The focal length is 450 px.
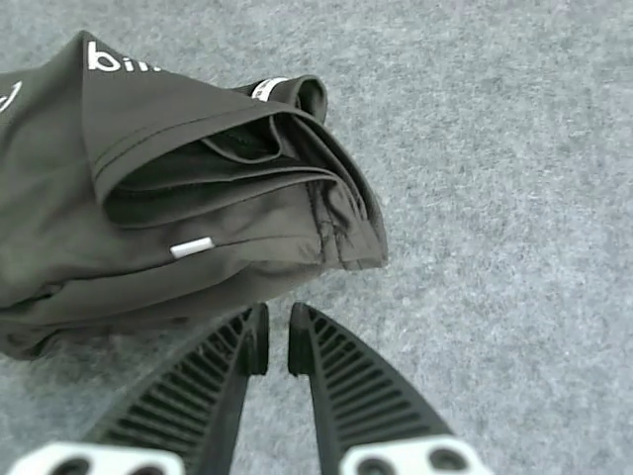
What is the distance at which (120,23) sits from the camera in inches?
10.86

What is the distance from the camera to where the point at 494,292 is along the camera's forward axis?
202mm

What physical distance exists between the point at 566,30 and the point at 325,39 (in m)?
0.13

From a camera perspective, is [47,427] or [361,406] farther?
[47,427]

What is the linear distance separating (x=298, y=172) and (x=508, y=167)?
11.6 centimetres

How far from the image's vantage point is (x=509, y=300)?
0.656 ft

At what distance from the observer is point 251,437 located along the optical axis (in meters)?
0.20

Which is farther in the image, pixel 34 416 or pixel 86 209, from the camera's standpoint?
pixel 34 416

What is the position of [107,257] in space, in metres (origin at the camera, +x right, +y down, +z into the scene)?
(-0.064, 0.008, 0.143)

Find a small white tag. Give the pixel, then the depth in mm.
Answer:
(190,246), 149 mm

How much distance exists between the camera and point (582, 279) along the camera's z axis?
199 mm

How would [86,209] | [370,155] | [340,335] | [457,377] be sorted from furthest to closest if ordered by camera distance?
1. [370,155]
2. [457,377]
3. [86,209]
4. [340,335]

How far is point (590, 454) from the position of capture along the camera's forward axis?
179mm

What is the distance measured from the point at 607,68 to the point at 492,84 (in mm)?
58

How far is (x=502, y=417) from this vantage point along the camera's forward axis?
0.611ft

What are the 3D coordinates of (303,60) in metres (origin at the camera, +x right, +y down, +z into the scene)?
(-0.004, -0.095, 0.250)

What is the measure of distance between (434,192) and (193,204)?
4.76 inches

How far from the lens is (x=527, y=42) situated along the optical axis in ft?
0.78
